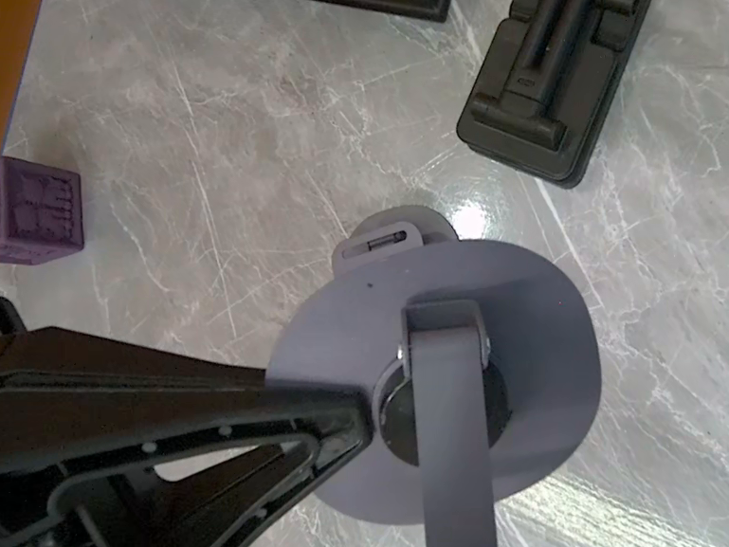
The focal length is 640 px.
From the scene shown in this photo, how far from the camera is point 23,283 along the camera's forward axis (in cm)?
55.5

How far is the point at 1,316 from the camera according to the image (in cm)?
20.1

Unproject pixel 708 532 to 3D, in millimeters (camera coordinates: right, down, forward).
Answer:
(164, 115, 282)

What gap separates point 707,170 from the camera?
0.291m

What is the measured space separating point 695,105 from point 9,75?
0.586 m

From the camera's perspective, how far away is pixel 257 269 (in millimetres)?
436

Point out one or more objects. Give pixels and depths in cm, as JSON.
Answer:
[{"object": "base disc", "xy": [519, 323], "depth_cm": 15.8}, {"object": "phone stand", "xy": [455, 501], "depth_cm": 13.7}]

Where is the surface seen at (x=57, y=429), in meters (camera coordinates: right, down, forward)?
(-0.059, 0.029, 0.145)

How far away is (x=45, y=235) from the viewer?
502 mm

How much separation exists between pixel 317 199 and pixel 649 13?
0.728ft

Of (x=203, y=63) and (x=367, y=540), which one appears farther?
(x=203, y=63)

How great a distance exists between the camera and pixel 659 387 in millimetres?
298

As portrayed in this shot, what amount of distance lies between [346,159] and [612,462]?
0.746 feet

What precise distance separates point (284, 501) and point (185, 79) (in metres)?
0.376

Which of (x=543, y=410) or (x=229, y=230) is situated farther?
(x=229, y=230)

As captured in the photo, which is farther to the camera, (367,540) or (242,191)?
(242,191)

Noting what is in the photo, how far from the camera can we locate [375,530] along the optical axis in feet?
1.241

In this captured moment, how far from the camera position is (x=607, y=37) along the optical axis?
1.010 feet
